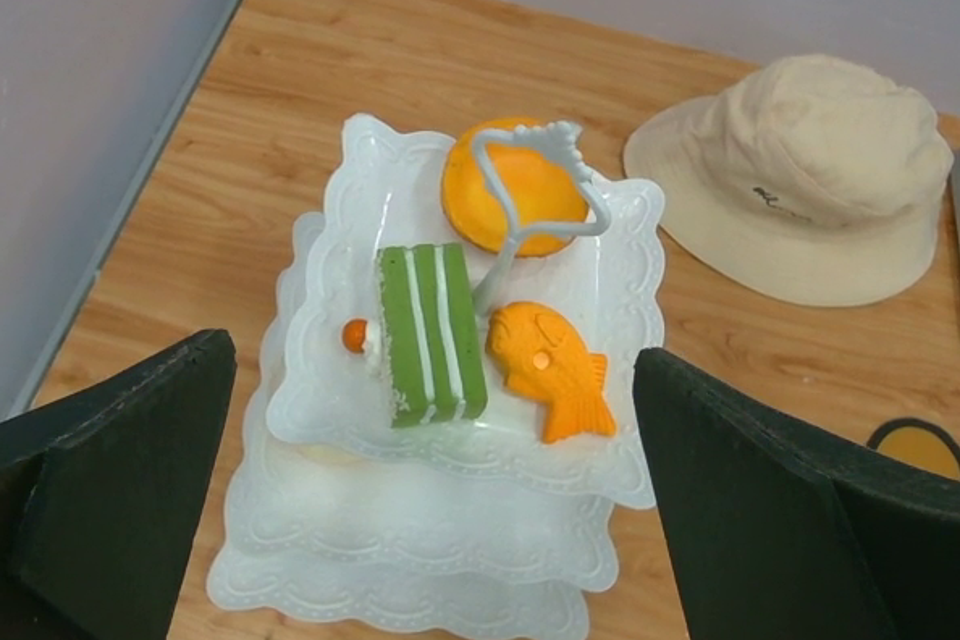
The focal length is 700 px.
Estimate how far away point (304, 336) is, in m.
0.265
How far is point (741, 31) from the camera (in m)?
0.707
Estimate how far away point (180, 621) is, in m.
0.443
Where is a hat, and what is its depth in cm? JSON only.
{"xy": [797, 162], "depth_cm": 54.1}
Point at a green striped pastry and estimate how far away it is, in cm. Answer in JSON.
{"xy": [430, 335], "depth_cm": 25.0}
